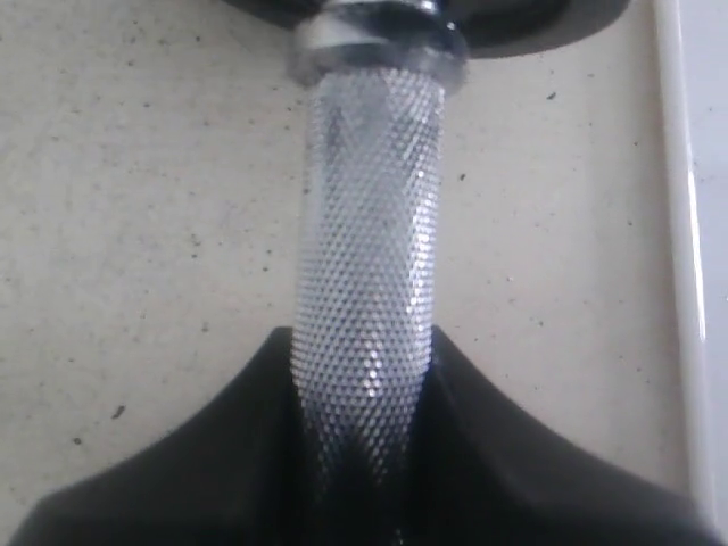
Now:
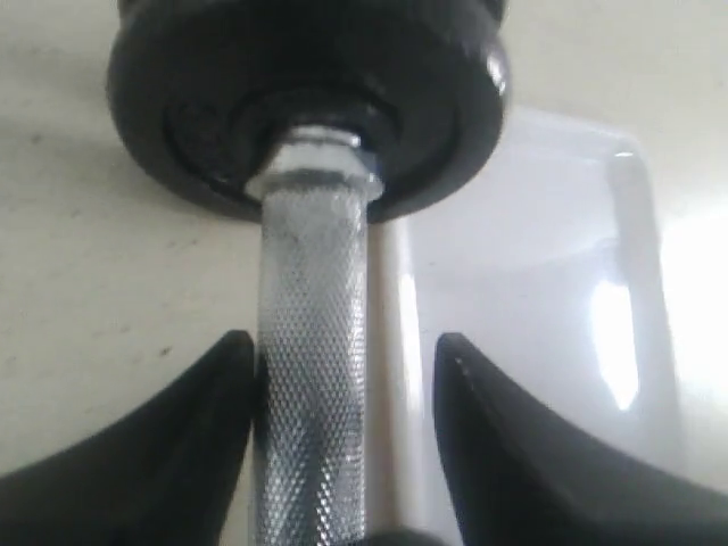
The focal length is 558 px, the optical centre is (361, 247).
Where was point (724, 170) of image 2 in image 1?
out of view
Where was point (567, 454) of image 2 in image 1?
on the gripper
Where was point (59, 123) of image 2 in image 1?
out of view
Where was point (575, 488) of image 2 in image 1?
on the gripper
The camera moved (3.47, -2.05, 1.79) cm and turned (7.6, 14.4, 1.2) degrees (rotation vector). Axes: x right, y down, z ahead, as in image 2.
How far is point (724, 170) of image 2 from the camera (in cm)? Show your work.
Same point in image 1: out of view, so can't triangulate
Estimated depth ≈ 34.8 cm
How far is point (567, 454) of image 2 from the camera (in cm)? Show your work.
Same point in image 1: it moves with the camera, so can't triangulate
Estimated depth ≈ 7.0 cm
